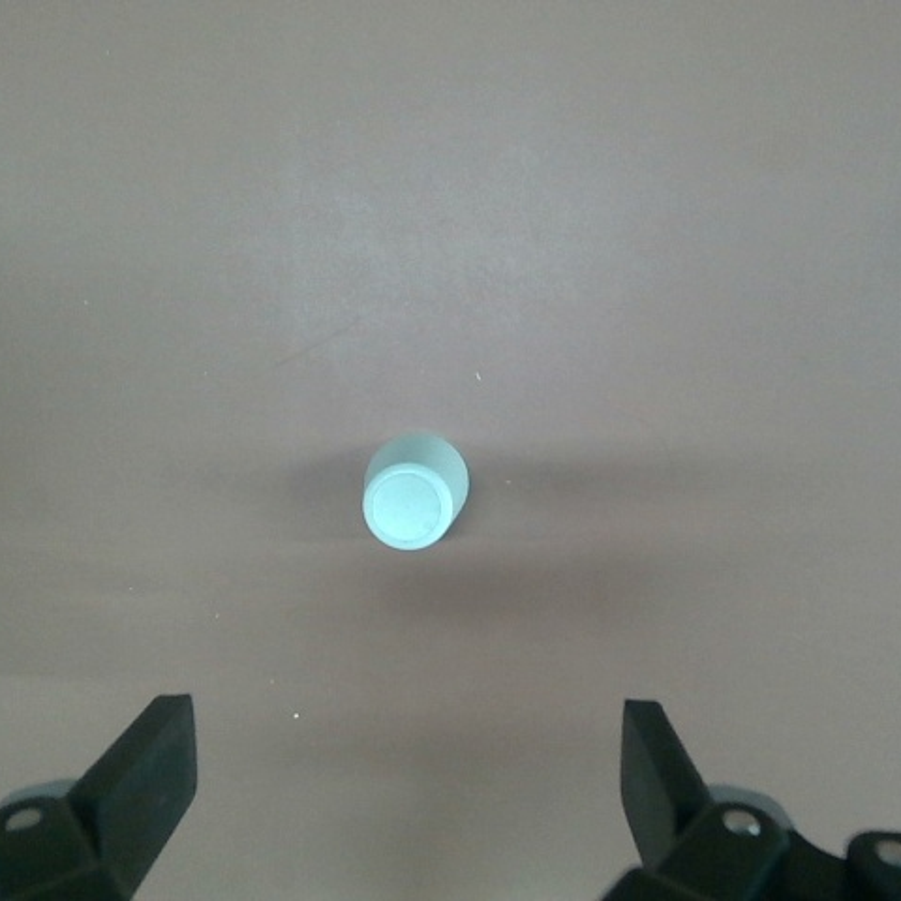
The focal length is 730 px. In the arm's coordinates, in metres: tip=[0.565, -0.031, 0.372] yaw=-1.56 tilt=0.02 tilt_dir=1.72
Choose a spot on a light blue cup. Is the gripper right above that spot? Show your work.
Light blue cup: pixel (415, 479)
Where the gripper would land: (450, 493)
Offset right in the picture ~ -0.021 m
Offset up in the picture ~ 0.009 m
Picture right, in the arm's axes = (cos(yaw), sin(yaw)) = (cos(-1.56), sin(-1.56)) = (0.011, -1.000)
Picture up, in the arm's axes = (-sin(yaw), cos(yaw)) = (1.000, 0.011)
Move = offset right * picture right + offset up * picture up = -0.021 * (0.011, -1.000) + 0.009 * (1.000, 0.011) = (0.009, 0.021) m
Goal = tip + move = (0.565, -0.031) + (0.009, 0.021) = (0.574, -0.010) m
Distance to move = sqrt(0.009**2 + 0.021**2) = 0.023 m
Lined up (within 0.02 m)? 0.023 >= 0.02, so no
